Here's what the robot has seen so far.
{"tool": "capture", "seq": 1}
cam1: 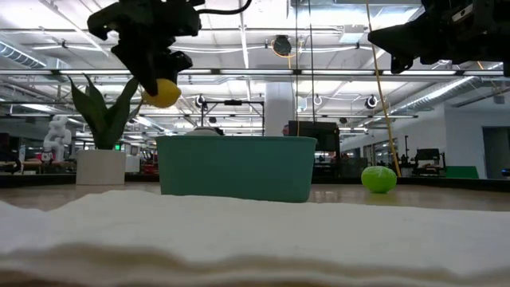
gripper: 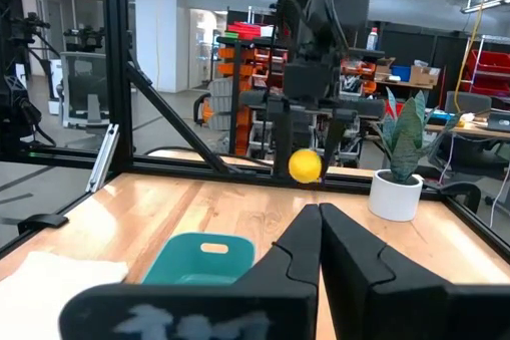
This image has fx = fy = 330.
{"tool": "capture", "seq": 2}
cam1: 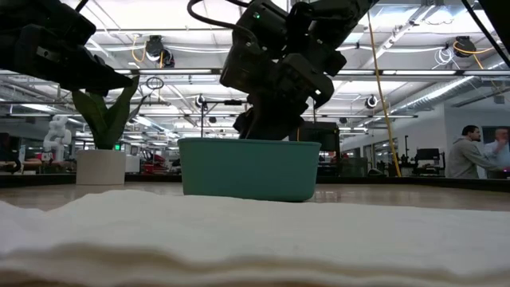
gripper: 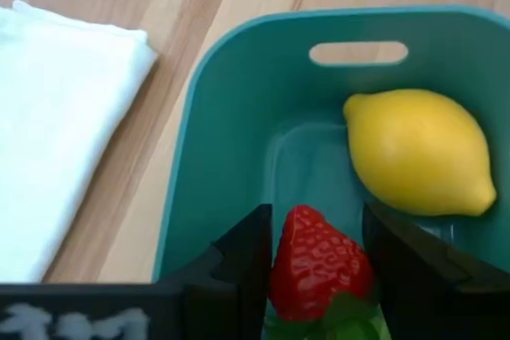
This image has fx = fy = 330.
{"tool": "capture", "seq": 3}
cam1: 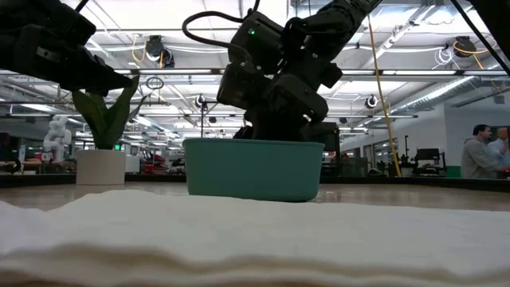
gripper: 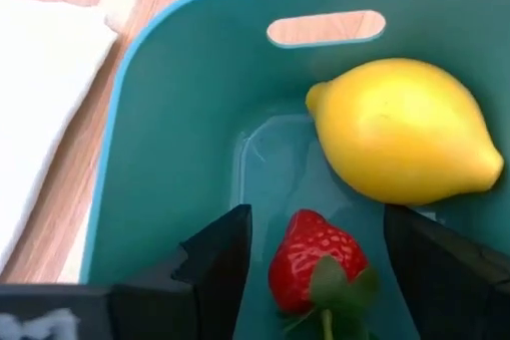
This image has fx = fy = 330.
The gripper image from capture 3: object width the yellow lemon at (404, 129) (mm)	44
